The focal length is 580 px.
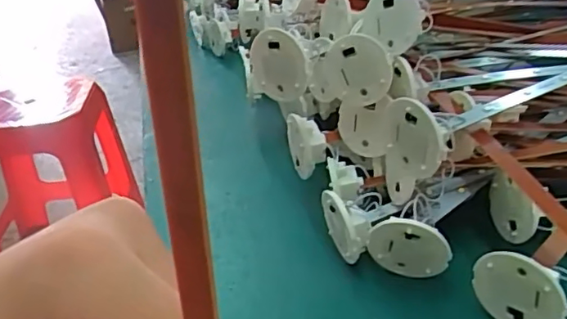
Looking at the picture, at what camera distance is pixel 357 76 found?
31.9 centimetres

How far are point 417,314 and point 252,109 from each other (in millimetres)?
226

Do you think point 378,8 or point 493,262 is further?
point 378,8

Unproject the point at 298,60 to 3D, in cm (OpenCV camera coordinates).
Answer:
(0.7, -4.8, 28.5)

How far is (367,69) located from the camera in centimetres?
31.2

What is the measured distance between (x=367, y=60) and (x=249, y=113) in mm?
164

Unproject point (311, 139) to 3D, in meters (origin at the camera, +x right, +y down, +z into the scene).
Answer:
(0.016, -0.012, 0.333)

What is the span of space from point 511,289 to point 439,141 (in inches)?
2.74

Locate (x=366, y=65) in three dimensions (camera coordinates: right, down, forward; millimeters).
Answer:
(44, -51, 313)

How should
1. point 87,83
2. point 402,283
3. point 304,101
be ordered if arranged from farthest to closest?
point 87,83 > point 304,101 > point 402,283

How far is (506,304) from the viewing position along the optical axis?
0.862ft

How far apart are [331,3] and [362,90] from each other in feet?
0.316

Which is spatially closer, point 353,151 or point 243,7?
point 353,151

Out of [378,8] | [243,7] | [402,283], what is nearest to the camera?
[402,283]

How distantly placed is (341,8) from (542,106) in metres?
0.138

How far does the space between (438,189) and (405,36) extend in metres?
0.084

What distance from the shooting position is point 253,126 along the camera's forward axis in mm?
458

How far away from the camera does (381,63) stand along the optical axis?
11.91 inches

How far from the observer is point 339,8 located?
1.256ft

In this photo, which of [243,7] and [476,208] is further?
[243,7]

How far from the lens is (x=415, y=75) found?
13.39 inches

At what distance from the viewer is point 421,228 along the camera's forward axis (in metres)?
0.275

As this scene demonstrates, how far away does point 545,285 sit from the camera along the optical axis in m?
0.245
